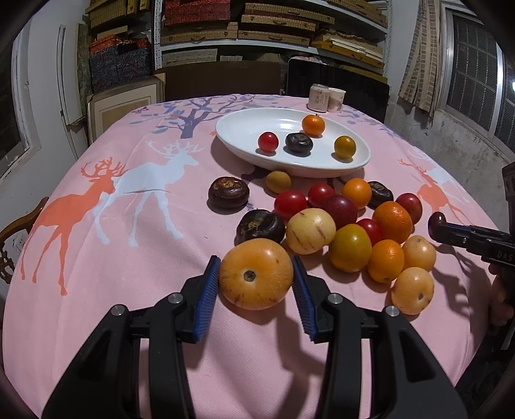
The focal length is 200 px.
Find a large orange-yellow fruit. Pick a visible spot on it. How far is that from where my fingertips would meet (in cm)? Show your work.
Where the fingertips would meet: pixel (254, 264), depth ≈ 13.1 cm
Large orange-yellow fruit: pixel (256, 269), depth ≈ 10.5 cm
Forward = object depth - fingertip depth = 10.5 - 13.1 = -2.6 cm
Right of the fingertips ≈ 0.1 cm
Down from the fingertips ≈ -0.3 cm
Total distance = √(forward² + right² + down²) = √((-2.6)² + 0.1² + (-0.3)²) = 2.6 cm
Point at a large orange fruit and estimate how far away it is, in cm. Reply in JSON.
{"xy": [394, 220], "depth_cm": 15.4}
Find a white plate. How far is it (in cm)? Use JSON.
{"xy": [238, 130], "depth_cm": 32.9}
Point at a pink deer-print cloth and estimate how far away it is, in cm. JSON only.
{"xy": [147, 231], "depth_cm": 15.9}
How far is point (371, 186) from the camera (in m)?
0.222
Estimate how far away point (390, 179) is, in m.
0.280
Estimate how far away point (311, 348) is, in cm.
10.5
